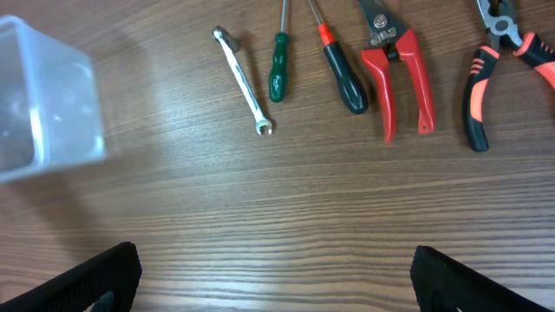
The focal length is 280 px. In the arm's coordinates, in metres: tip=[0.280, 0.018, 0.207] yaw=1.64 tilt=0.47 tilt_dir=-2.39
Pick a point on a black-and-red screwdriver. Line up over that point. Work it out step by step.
Black-and-red screwdriver: at (351, 89)
Where the gripper would land: (338, 174)
Gap right in the picture ≈ 0.013 m
Gap up in the picture ≈ 0.086 m
Picture right, in the arm's axes = (cos(yaw), sin(yaw)) = (cos(1.64), sin(1.64)) = (-0.069, 0.998)
Picture up, in the arm's axes = (-sin(yaw), cos(yaw)) = (-0.998, -0.069)
Move = gap right × picture right + gap up × picture up = 0.013 × (-0.069, 0.998) + 0.086 × (-0.998, -0.069) = (-0.087, 0.007) m
Goal = tip + move = (0.280, 0.018) + (-0.087, 0.007) = (0.193, 0.025) m
Distance to move = √((-0.087)² + 0.007²) = 0.087 m
Lined up before the move (within 0.02 m)? 0.087 ≥ 0.02, so no
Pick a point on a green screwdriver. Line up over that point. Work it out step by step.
Green screwdriver: at (278, 74)
Where the gripper would land: (338, 174)
Gap right in the picture ≈ -0.063 m
Gap up in the picture ≈ 0.107 m
Picture right, in the arm's axes = (cos(yaw), sin(yaw)) = (cos(1.64), sin(1.64)) = (-0.069, 0.998)
Picture up, in the arm's axes = (-sin(yaw), cos(yaw)) = (-0.998, -0.069)
Move = gap right × picture right + gap up × picture up = -0.063 × (-0.069, 0.998) + 0.107 × (-0.998, -0.069) = (-0.102, -0.070) m
Goal = tip + move = (0.280, 0.018) + (-0.102, -0.070) = (0.178, -0.052) m
Distance to move = √((-0.102)² + (-0.070)²) = 0.124 m
Lined up before the move (within 0.02 m)? 0.124 ≥ 0.02, so no
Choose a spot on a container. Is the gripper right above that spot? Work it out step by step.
Container: at (50, 120)
Where the gripper would land: (338, 174)
Gap right in the picture ≈ -0.348 m
Gap up in the picture ≈ 0.058 m
Picture right, in the arm's axes = (cos(yaw), sin(yaw)) = (cos(1.64), sin(1.64)) = (-0.069, 0.998)
Picture up, in the arm's axes = (-sin(yaw), cos(yaw)) = (-0.998, -0.069)
Move = gap right × picture right + gap up × picture up = -0.348 × (-0.069, 0.998) + 0.058 × (-0.998, -0.069) = (-0.034, -0.351) m
Goal = tip + move = (0.280, 0.018) + (-0.034, -0.351) = (0.246, -0.333) m
Distance to move = √((-0.034)² + (-0.351)²) = 0.353 m
Lined up (within 0.02 m)? 0.353 ≥ 0.02, so no
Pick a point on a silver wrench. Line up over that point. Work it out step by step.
Silver wrench: at (222, 37)
Where the gripper would land: (338, 174)
Gap right in the picture ≈ -0.125 m
Gap up in the picture ≈ 0.148 m
Picture right, in the arm's axes = (cos(yaw), sin(yaw)) = (cos(1.64), sin(1.64)) = (-0.069, 0.998)
Picture up, in the arm's axes = (-sin(yaw), cos(yaw)) = (-0.998, -0.069)
Move = gap right × picture right + gap up × picture up = -0.125 × (-0.069, 0.998) + 0.148 × (-0.998, -0.069) = (-0.139, -0.135) m
Goal = tip + move = (0.280, 0.018) + (-0.139, -0.135) = (0.141, -0.117) m
Distance to move = √((-0.139)² + (-0.135)²) = 0.194 m
Lined up before the move (within 0.02 m)? 0.194 ≥ 0.02, so no
